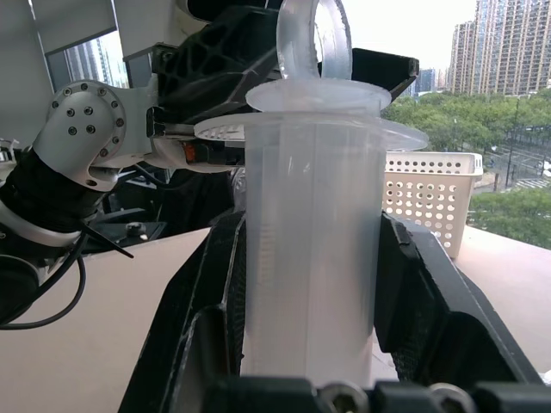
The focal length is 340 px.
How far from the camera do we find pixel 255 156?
0.269 feet

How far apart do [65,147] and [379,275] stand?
8.45 inches

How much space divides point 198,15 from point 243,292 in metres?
0.124

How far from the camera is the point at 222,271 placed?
71mm

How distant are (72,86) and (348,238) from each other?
0.218 metres

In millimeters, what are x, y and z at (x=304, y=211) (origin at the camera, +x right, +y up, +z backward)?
(8, -1, -78)

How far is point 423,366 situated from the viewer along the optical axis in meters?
0.065

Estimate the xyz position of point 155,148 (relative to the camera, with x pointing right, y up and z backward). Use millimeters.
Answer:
(-68, 35, -206)

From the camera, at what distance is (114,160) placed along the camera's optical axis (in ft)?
0.740

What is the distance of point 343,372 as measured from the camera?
0.282 ft

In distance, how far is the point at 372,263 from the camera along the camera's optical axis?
8.4 cm

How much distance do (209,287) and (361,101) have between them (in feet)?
0.169

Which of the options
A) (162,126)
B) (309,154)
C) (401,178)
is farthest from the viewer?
(401,178)

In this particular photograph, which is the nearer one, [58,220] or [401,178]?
[58,220]

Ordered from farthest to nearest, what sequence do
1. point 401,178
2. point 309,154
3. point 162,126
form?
1. point 401,178
2. point 162,126
3. point 309,154

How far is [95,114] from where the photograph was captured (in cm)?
21.4

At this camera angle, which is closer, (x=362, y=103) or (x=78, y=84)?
(x=362, y=103)

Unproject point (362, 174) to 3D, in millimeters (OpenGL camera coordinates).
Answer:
(21, 7, -78)

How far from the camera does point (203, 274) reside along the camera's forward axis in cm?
7.0

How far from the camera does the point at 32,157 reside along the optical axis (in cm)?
22.7

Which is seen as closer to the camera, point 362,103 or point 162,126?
point 362,103

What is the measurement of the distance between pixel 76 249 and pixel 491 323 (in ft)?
0.920
